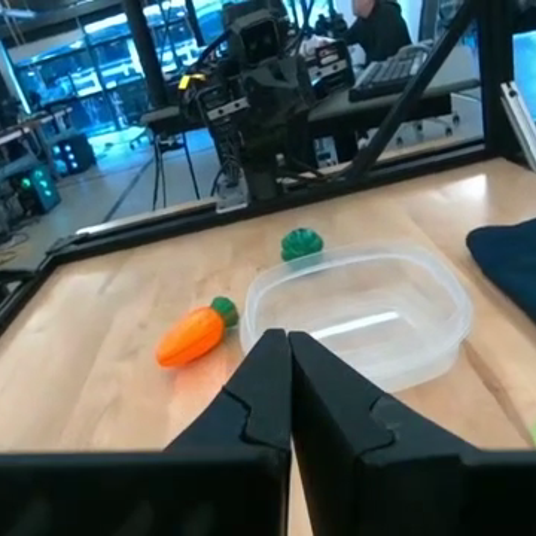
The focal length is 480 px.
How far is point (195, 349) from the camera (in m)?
0.44
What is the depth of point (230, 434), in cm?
6.3
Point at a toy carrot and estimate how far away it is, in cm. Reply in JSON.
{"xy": [195, 334], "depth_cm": 44.5}
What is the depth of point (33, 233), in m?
3.57
